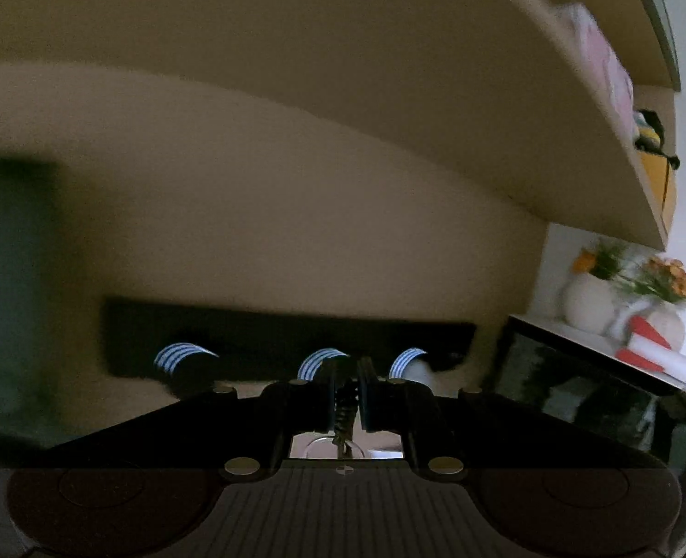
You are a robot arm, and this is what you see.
Report the point-to-point distance between pixel (x=67, y=392) and the beige shelf at (x=481, y=116). A rough figure will do. 46 centimetres
Work out how far pixel (x=87, y=148) is from pixel (x=269, y=322). A rough figure will do. 25 centimetres
Find the depth of pixel (x=67, y=392). A rough figure will do. 26 centimetres
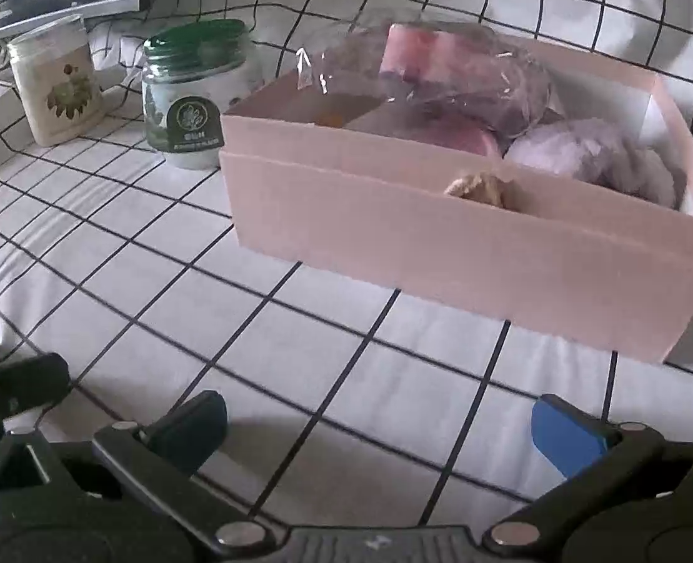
Report the point-to-point distance between the pink box at (x=472, y=247) and pixel (x=503, y=292). A rough figure will do. 2 centimetres
Work out how far pixel (x=395, y=501) is from pixel (x=503, y=335). A rough figure will do. 8 centimetres
Find the depth of the pink box at (x=472, y=247). A rough figure will do. 16 centimetres
